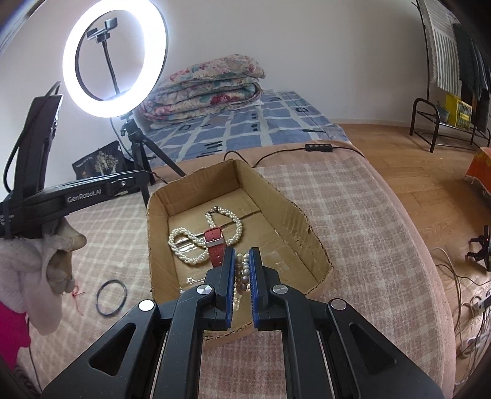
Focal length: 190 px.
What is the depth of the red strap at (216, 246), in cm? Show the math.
True span ≈ 2.0 cm
Opposite edges: (208, 249), (226, 244)
Span in pixels = √((226 − 208)² + (249 − 244)²) = 19 px
Distance = focal length × true span ÷ span in pixels = 190 × 2.0 ÷ 19 = 20.0 cm
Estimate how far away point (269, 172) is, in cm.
38.3
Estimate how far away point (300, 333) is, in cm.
5.0
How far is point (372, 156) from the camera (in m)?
0.94
